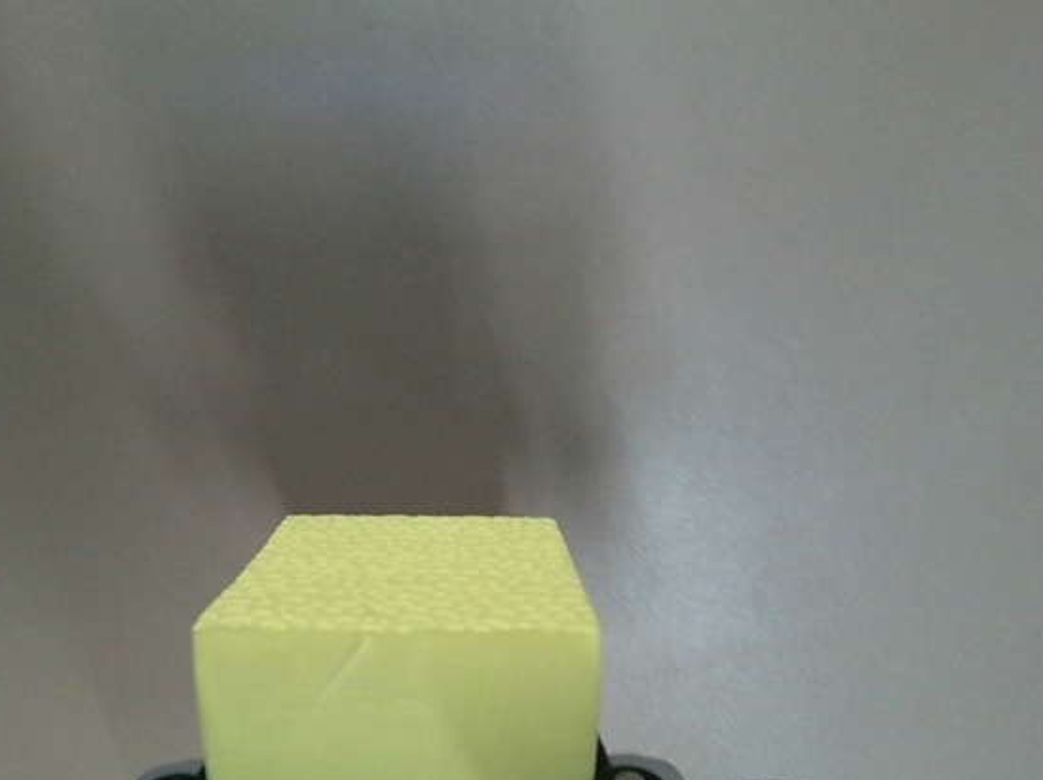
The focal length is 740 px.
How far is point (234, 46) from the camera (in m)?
0.211
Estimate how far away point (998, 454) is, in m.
0.207
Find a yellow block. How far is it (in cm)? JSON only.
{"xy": [398, 667], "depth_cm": 10.6}
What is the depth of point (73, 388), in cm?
23.0
